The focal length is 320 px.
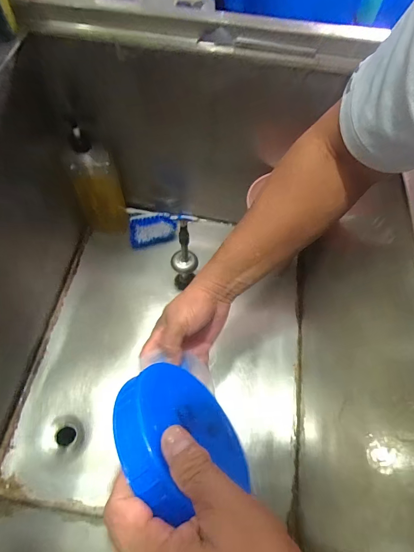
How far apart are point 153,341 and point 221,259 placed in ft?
0.412

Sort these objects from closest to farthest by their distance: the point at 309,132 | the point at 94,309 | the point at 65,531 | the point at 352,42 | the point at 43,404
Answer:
the point at 309,132 < the point at 352,42 < the point at 65,531 < the point at 43,404 < the point at 94,309

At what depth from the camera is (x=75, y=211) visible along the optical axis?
0.734 m

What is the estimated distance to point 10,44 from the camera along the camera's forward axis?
1.495 feet

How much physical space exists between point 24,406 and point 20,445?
0.064 m

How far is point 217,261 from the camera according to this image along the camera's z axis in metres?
0.381

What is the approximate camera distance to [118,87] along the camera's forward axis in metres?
0.622

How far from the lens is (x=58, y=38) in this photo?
48.0cm

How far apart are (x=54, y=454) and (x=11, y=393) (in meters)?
0.135

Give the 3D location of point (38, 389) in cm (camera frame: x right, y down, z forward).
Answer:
(-31.1, 20.9, 59.7)

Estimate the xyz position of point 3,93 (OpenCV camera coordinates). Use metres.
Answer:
(-0.301, -0.270, 0.477)

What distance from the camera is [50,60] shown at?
0.528 meters

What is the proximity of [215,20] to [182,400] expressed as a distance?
0.489 metres

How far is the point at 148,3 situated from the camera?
2.186ft

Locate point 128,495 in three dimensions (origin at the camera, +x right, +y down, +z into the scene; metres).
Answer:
(-0.044, 0.124, 0.182)

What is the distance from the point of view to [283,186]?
13.74 inches

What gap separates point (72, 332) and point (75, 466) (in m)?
0.242

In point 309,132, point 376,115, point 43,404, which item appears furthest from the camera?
point 43,404

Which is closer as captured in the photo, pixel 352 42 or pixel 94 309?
pixel 352 42

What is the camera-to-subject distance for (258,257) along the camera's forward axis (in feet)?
1.219

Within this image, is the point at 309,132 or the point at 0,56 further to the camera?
the point at 0,56

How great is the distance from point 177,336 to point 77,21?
0.472 metres

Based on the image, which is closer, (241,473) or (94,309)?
(241,473)
